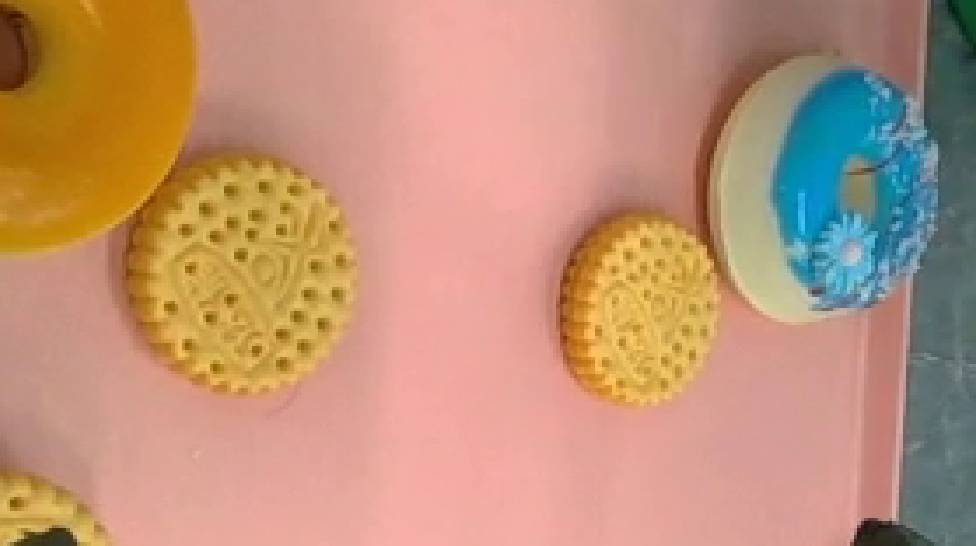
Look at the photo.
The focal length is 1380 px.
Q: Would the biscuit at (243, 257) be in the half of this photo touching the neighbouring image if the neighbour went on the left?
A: Yes.
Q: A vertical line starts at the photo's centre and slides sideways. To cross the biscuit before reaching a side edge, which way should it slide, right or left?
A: Left.
